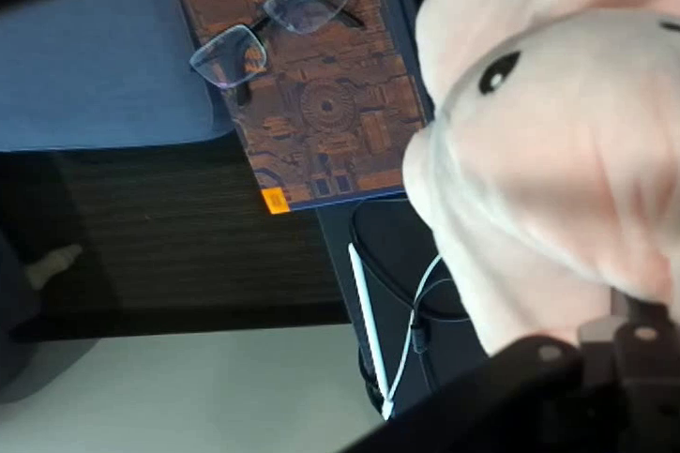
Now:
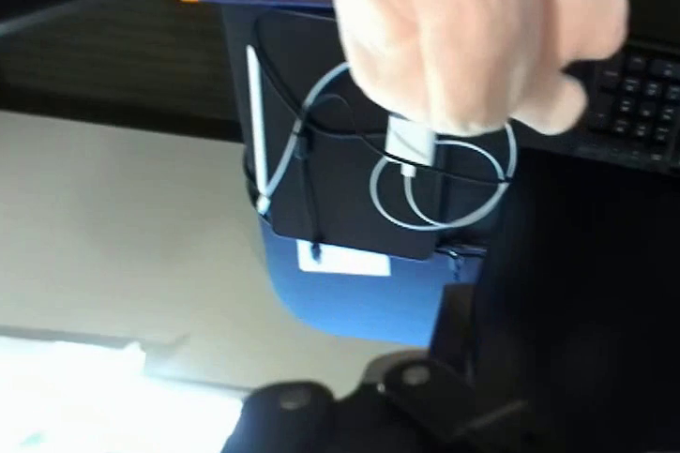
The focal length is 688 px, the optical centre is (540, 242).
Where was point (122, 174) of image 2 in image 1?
[238, 380]
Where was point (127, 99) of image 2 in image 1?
[234, 302]
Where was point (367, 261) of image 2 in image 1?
hidden
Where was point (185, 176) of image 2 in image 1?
[297, 370]
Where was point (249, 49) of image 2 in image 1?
[349, 247]
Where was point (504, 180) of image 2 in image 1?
hidden
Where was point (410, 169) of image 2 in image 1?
hidden
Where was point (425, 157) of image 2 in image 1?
hidden
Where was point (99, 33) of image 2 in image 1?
[203, 244]
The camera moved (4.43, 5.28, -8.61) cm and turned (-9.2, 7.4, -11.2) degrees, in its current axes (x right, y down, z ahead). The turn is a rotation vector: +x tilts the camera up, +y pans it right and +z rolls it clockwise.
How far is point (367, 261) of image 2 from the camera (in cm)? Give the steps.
Same point in image 1: hidden, so can't triangulate
Depth: about 74.6 cm
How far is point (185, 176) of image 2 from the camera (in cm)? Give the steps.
Same point in image 1: (297, 370)
Lens distortion: small
Corrected for the turn = (297, 370) rotated by (9.2, -7.4, 11.2) degrees = (185, 202)
Parallax in y = 202 - 176 = 26 px
Pixels from centre = 202 - 242 = -40 px
Depth = (focal length * move down - pixels from centre * move ahead) / parallax = (688 * 5.28 - (-40) * (-8.61)) / 26 = (3632.64 - 344.4) / 26 = 3288.24 / 26 = 126.5 cm
